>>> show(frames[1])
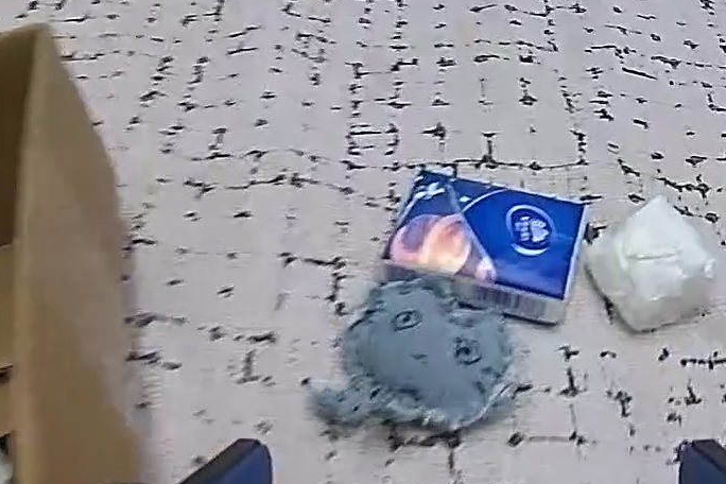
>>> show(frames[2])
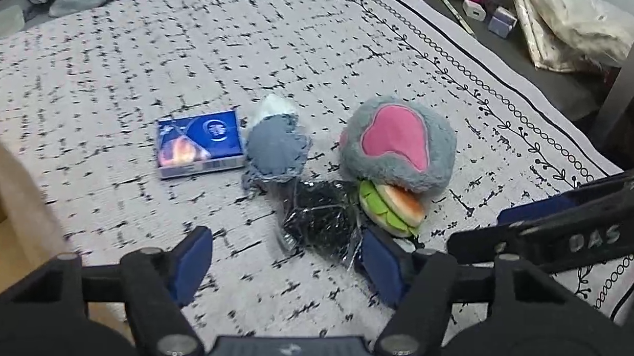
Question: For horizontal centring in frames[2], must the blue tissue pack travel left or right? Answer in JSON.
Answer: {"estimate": "right"}

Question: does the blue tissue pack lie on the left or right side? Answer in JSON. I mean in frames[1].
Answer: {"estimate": "right"}

